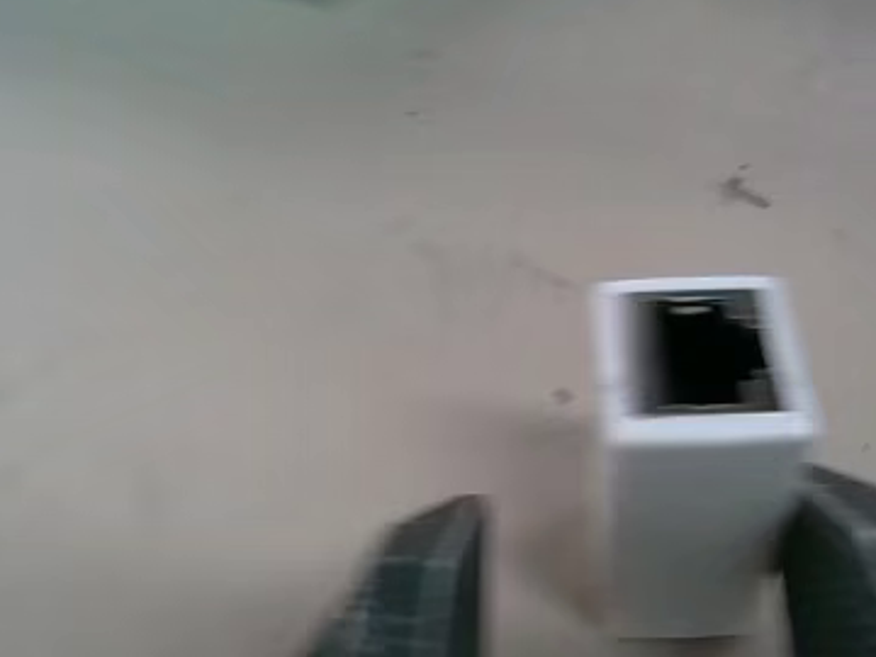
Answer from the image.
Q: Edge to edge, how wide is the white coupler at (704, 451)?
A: approximately 0.7 inches
